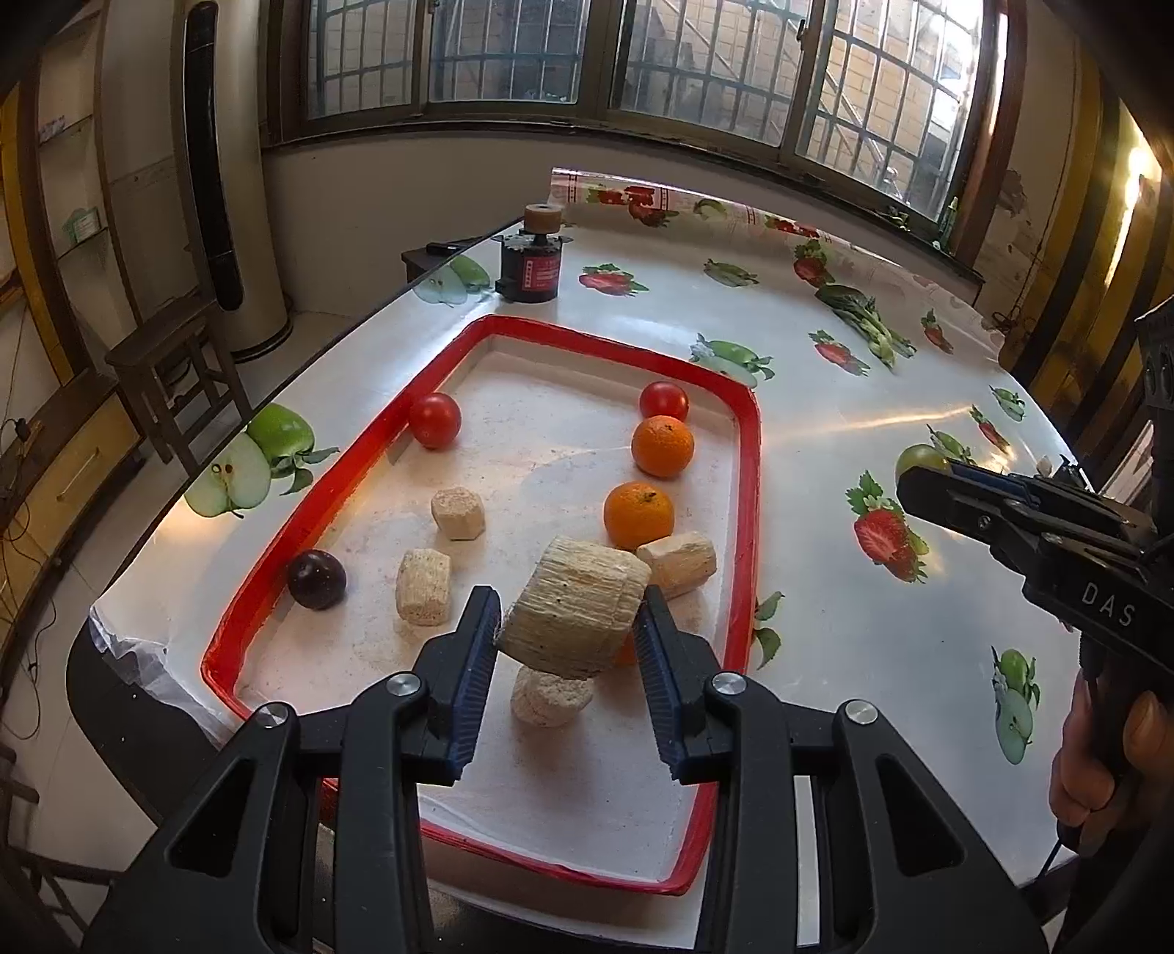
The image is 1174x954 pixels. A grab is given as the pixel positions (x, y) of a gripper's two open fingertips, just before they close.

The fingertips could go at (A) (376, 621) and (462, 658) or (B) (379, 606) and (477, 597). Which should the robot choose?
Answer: B

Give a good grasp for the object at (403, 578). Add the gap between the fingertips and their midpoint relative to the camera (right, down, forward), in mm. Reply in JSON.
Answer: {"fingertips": [[381, 592], [476, 598]], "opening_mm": 44, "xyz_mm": [-61, 51, 193]}

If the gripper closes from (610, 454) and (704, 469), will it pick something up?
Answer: Yes

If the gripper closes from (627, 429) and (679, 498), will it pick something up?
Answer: Yes

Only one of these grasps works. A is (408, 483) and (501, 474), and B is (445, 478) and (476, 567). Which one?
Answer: B

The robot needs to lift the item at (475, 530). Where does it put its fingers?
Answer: [[413, 526], [503, 516]]

